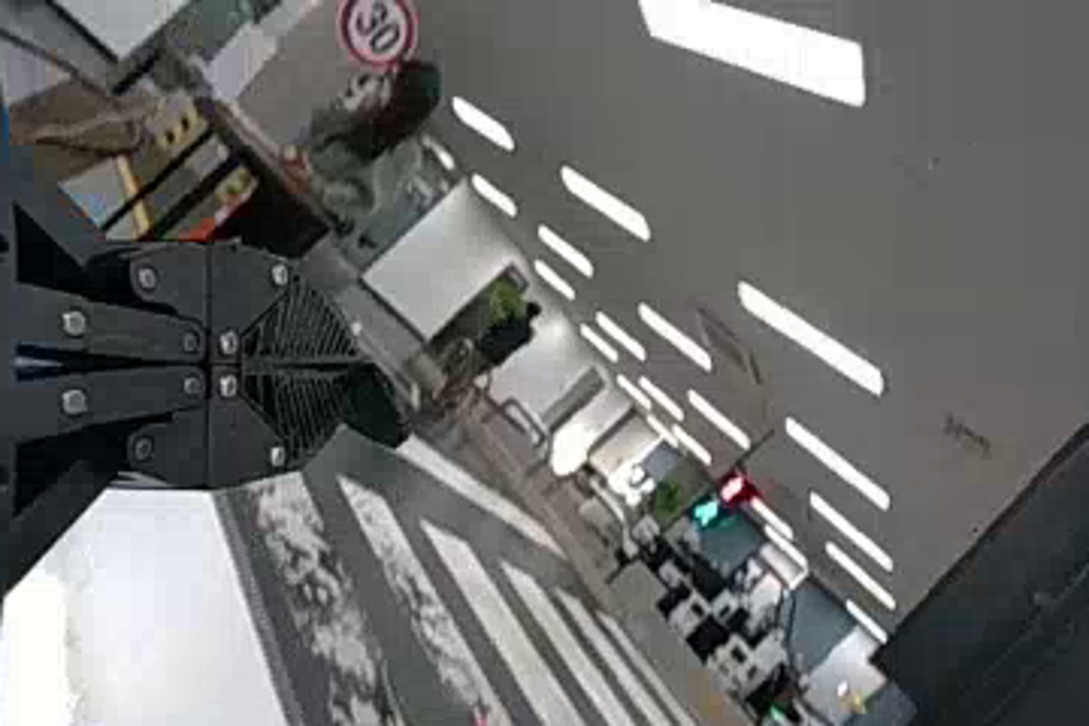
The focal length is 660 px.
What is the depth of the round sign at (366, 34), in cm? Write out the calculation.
Physical size ≈ 40.3 cm
Edges: (340, 34), (415, 34)
Apparent size = 415 - 340 = 75 px
Distance from the camera = focal length * physical size / apparent size = 660 * 40.3 / 75 = 354.6 cm
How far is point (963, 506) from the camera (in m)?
4.354
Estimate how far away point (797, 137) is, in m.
3.038
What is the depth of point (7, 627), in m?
0.370
